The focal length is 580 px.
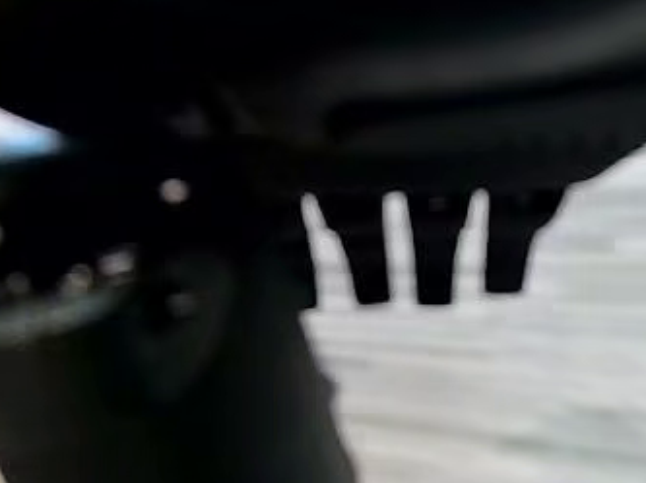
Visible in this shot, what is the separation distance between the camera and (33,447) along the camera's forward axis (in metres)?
0.08

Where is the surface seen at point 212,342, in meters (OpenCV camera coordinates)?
(-0.015, 0.014, 0.081)

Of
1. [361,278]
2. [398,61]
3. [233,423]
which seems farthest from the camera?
[361,278]

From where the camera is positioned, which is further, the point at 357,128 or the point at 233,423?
the point at 233,423

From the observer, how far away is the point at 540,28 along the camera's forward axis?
5.1cm

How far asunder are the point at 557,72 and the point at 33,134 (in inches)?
2.27

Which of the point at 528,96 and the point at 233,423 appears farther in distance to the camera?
the point at 233,423

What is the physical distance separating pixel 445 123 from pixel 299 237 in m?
0.04

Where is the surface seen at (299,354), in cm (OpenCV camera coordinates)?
(-0.4, 1.8, 9.4)

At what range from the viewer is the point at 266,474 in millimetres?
89

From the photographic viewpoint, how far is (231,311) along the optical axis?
0.272ft

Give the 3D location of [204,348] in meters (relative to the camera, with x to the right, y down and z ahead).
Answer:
(-0.015, 0.014, 0.080)

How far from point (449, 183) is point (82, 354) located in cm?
4.7

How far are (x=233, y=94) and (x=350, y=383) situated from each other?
0.72 meters

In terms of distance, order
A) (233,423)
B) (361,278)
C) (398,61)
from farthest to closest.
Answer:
(361,278) → (233,423) → (398,61)

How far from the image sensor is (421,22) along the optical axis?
5.1 cm

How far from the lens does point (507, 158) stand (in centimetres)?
6.5

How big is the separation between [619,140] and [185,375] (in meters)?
0.06

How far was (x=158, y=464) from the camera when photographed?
8.1 centimetres

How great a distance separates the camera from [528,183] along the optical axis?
0.232 feet

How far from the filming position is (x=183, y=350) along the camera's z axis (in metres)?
0.08
